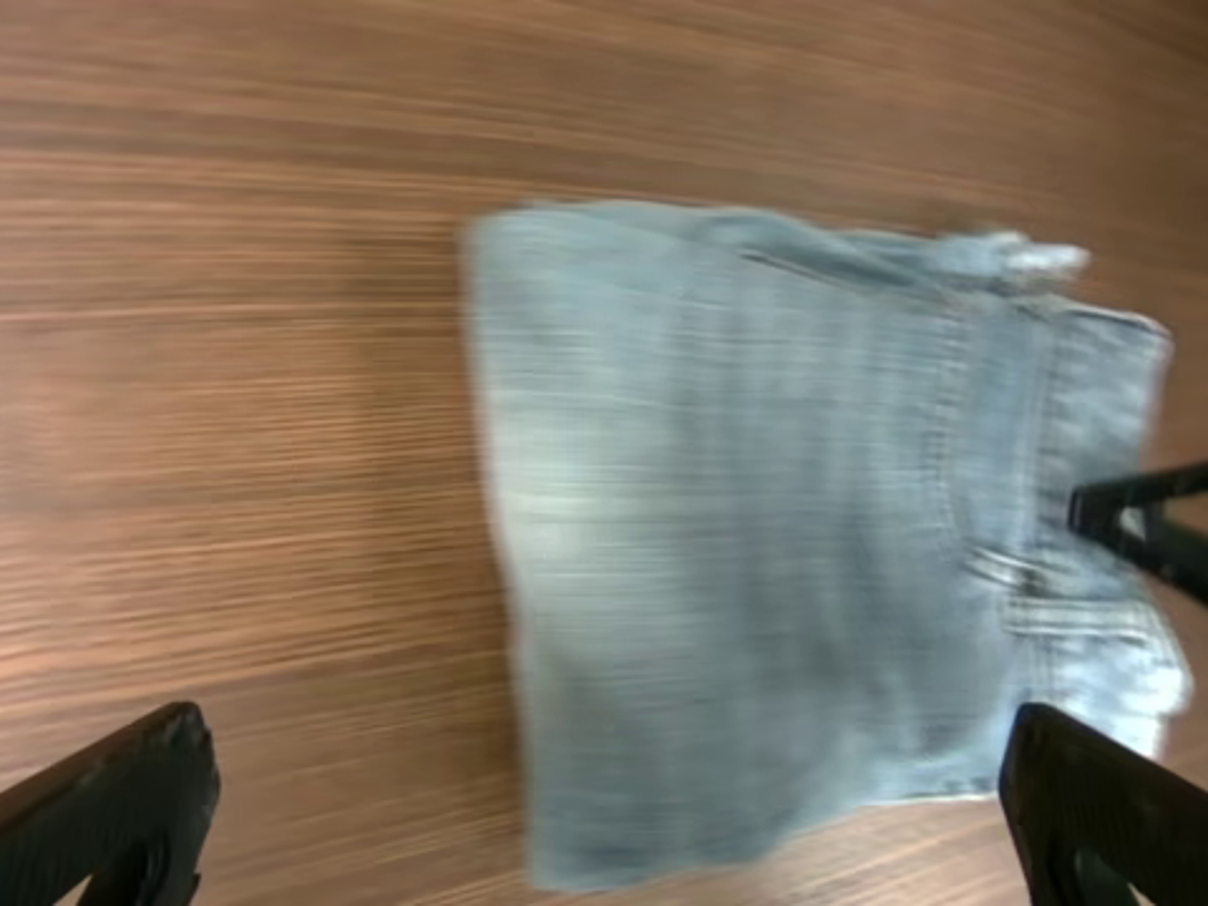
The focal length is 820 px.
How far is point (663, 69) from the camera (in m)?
0.30
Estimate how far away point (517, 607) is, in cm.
27.3
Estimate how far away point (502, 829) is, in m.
0.27
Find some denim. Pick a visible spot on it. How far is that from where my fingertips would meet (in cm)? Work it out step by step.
Where the fingertips would meet: at (607, 744), depth ≈ 9.5 cm
Denim: at (806, 411), depth ≈ 29.8 cm
Ahead = object depth - fingertip depth = 29.8 - 9.5 = 20.3 cm
Right of the fingertips ≈ 7.0 cm
Down from the fingertips ≈ -5.0 cm
Straight-line distance = √(ahead² + right² + down²) = √(20.3² + 7.0² + (-5.0)²) = 22.0 cm
